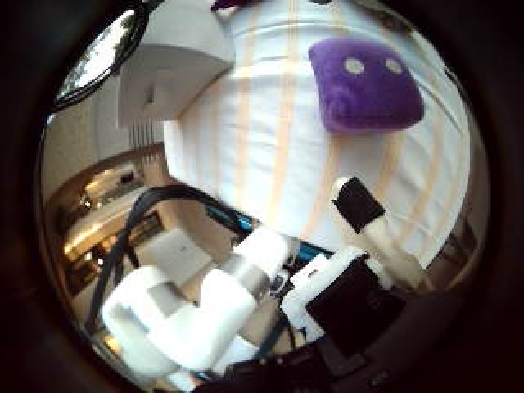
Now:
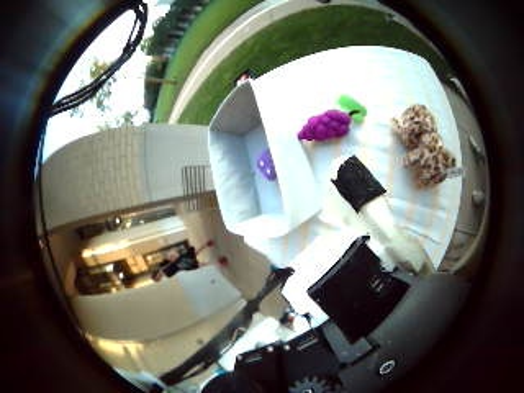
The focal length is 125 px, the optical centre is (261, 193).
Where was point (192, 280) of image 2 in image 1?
[164, 249]
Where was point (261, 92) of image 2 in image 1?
out of view
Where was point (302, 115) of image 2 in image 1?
out of view
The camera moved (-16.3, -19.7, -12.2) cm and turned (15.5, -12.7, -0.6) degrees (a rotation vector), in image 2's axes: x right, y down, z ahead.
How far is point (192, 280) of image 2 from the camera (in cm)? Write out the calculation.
Same point in image 1: (164, 249)
Lens distortion: too large to triangulate
Depth by eye ≈ 289.9 cm
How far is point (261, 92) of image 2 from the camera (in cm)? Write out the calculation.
Same point in image 1: out of view, so can't triangulate
Depth by eye ≈ 21.2 cm
